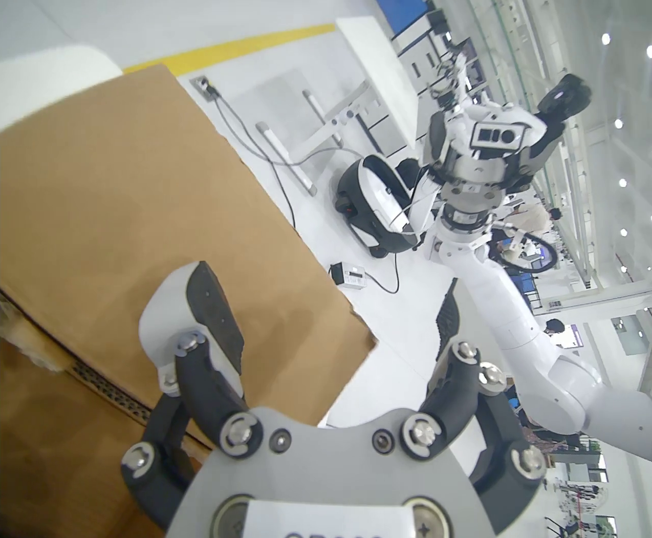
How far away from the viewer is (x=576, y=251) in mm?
5678

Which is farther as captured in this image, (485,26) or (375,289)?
(485,26)

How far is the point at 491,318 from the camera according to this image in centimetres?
40.5

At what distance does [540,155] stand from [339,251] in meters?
1.40

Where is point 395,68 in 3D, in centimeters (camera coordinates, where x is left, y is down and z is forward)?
(-39.4, -115.1, 134.2)

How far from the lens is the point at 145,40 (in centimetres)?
100.7

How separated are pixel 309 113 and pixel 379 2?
19.276ft

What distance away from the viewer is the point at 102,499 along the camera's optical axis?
0.19 m

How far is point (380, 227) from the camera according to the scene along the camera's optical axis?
1.62 meters

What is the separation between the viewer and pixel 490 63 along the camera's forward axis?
560.8 cm

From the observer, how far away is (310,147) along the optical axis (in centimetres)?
134.2

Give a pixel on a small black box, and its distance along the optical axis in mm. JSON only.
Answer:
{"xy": [346, 275], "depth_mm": 1463}

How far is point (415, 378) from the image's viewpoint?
1969 mm

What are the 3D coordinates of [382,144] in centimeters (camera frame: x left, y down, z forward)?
(-60.8, -133.9, 258.9)

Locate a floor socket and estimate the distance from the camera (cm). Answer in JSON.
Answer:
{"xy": [202, 84], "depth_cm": 118.7}

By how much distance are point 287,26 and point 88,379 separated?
2.83m

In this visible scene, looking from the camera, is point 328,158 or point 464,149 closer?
point 464,149

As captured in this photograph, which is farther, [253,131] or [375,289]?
[375,289]

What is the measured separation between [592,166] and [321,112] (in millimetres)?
6561
